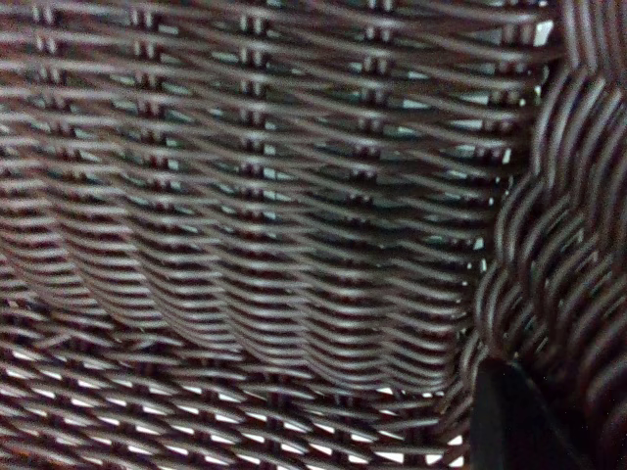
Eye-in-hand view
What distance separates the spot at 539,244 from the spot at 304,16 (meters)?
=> 0.075
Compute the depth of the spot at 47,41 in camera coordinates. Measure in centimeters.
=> 16.0
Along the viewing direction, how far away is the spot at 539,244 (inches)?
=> 5.2
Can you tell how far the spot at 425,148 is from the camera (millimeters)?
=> 149
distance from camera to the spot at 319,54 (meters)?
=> 0.145
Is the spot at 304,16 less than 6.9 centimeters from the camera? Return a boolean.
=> False
